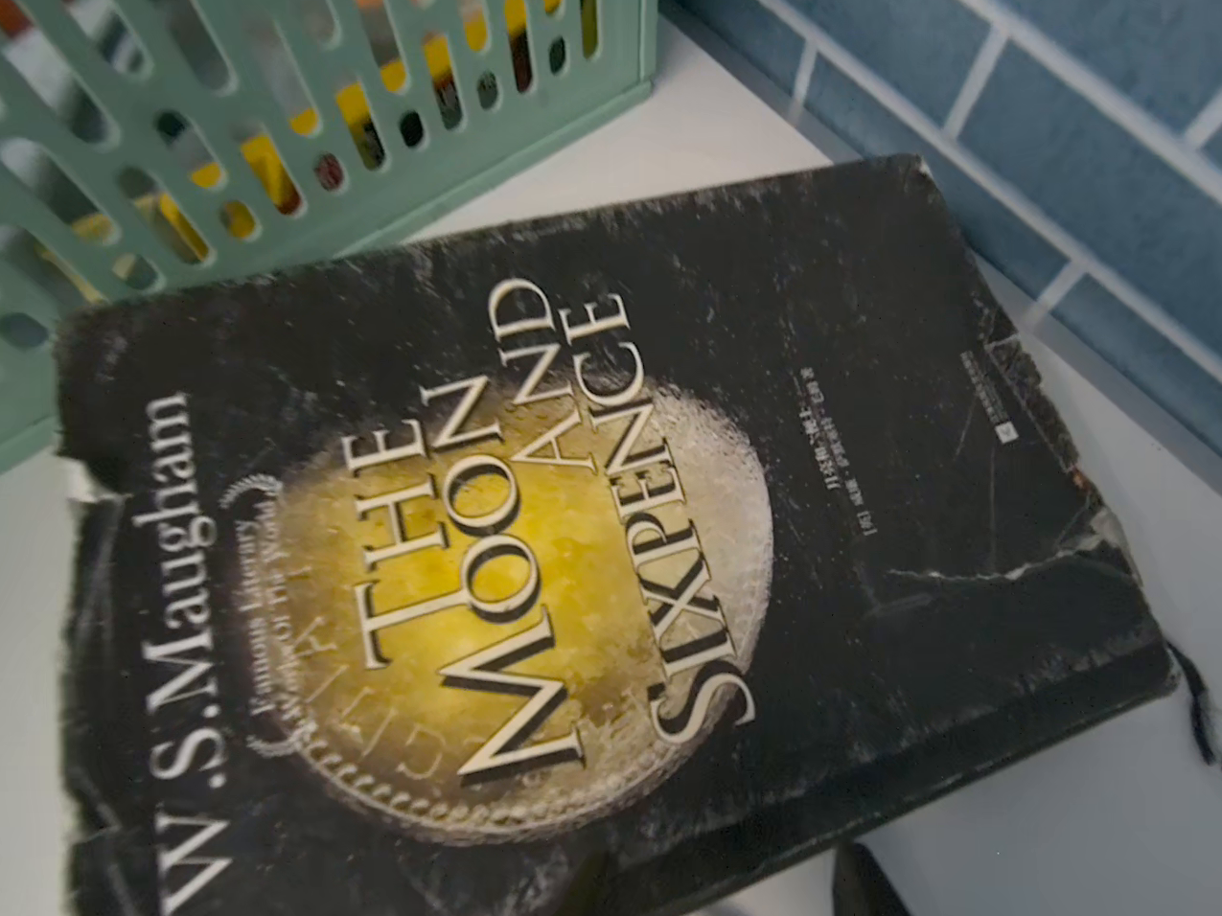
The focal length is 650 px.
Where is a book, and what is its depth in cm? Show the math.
Position in the image: (577, 556)
Endpoints: (63, 713), (1061, 422)
Size in the image = sqrt((1061 - 63)^2 + (713 - 422)^2) = 1040 px
Real size: about 22.6 cm
Depth = focal length * real size / size in the image = 650 * 22.6 / 1040 = 14.1 cm
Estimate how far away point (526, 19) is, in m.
0.190
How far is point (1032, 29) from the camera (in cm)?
20.3
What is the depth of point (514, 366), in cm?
15.6
